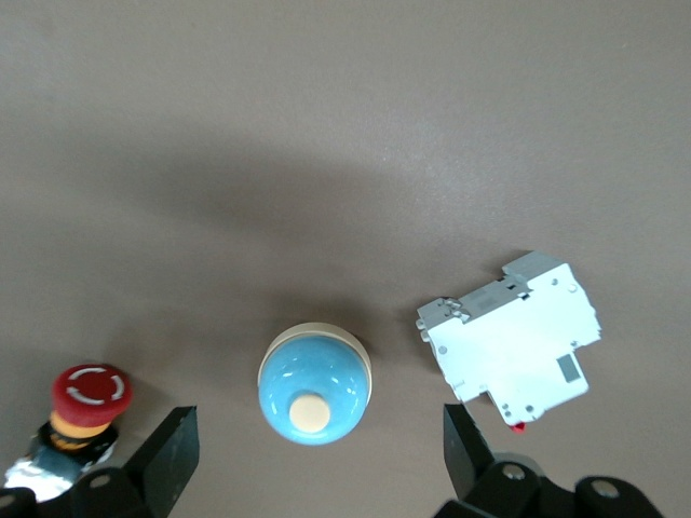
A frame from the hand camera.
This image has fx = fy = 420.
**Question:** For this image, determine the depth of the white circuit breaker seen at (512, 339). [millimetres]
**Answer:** About 200 mm

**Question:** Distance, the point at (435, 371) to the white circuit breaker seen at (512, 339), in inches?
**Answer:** About 2.2 in

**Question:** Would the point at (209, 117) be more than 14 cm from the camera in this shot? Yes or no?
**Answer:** Yes

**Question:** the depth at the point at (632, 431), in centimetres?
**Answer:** About 24.5 cm

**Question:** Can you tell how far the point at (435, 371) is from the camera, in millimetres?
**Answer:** About 240 mm

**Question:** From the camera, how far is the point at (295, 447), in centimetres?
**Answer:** About 25.0 cm

